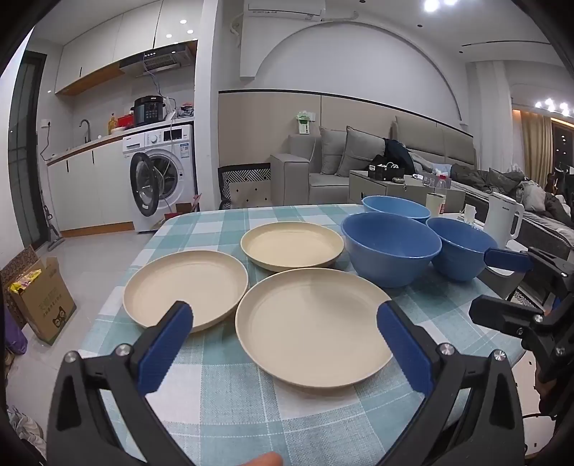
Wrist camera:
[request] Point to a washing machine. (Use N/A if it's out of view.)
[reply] x=161, y=176
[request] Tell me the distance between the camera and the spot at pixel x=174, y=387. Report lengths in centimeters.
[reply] 16.6 cm
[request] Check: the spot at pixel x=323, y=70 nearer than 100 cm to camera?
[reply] Nope
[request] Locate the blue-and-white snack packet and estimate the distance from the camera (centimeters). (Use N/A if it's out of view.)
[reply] N/A
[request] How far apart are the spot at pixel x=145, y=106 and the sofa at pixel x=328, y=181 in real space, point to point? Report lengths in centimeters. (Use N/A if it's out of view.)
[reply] 164.7 cm
